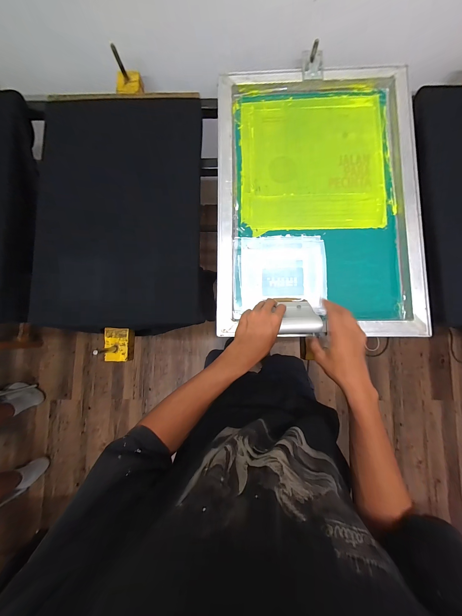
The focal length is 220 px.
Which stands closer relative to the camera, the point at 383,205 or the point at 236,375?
the point at 236,375

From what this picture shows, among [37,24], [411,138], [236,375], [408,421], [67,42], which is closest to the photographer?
[236,375]

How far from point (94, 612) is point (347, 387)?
1.120 ft

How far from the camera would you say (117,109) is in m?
0.573

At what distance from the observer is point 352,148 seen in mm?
545

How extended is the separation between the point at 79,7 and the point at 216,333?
1513mm

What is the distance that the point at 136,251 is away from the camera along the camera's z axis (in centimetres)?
55.3

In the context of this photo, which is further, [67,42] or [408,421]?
[408,421]

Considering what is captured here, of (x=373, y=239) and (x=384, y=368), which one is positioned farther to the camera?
(x=384, y=368)

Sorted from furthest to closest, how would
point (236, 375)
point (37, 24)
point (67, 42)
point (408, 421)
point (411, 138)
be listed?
point (408, 421) → point (67, 42) → point (37, 24) → point (411, 138) → point (236, 375)

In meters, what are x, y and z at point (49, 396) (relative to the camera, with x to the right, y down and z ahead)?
(-1.117, 0.541, 1.337)

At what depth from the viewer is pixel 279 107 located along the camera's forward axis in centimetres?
56.4

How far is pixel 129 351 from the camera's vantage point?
0.542m

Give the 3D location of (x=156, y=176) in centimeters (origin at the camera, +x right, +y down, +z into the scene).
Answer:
(-19.7, -34.7, 57.4)

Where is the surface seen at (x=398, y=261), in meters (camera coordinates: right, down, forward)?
(0.394, -0.110, 0.512)

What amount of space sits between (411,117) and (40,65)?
4.451 feet

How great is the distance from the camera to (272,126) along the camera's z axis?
0.558 meters

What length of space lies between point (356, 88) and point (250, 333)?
69.5cm

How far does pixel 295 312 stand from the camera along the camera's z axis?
0.454 meters

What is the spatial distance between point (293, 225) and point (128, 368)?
1.251 metres

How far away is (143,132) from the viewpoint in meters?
0.574

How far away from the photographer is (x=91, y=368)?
134.3cm

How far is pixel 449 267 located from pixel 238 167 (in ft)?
2.503
